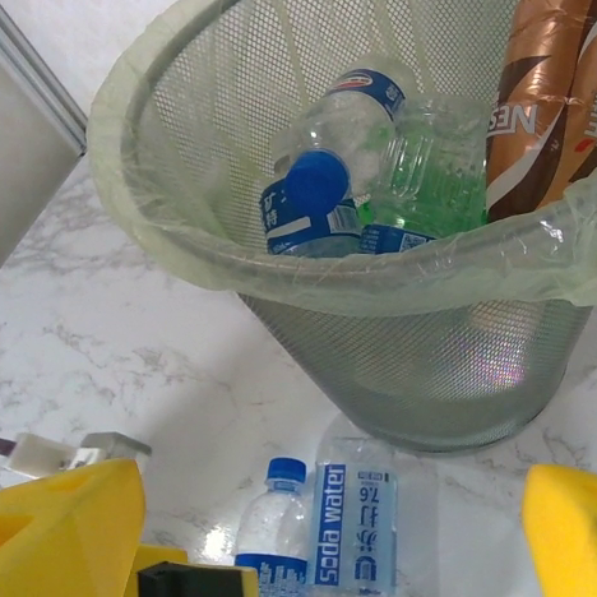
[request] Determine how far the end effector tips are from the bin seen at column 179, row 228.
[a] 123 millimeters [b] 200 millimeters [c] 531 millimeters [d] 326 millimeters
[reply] a
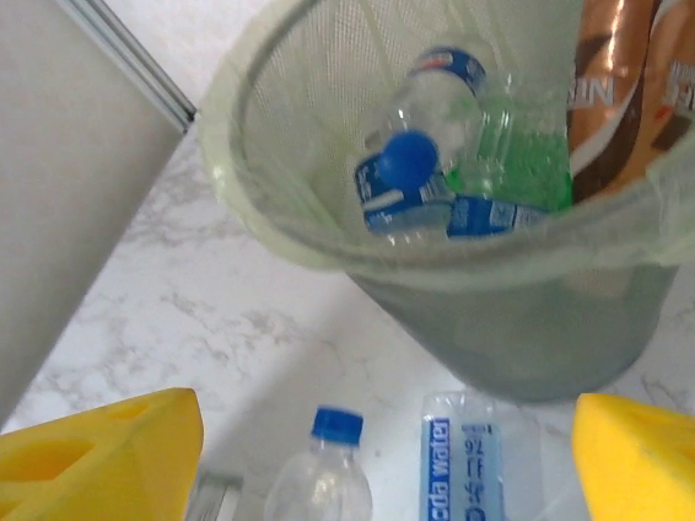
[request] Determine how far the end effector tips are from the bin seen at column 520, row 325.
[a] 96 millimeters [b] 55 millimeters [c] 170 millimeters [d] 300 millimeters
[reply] c
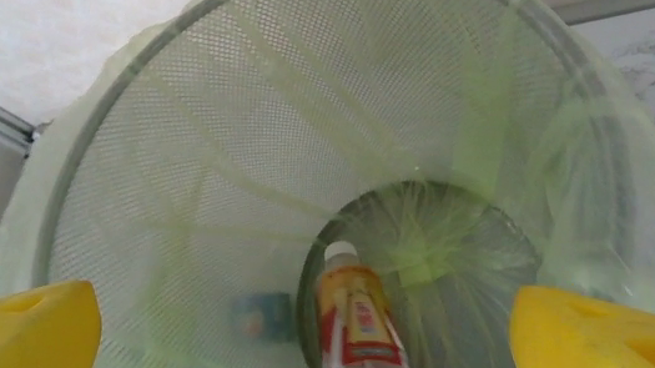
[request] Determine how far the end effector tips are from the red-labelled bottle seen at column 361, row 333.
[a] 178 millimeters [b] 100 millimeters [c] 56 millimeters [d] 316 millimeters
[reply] d
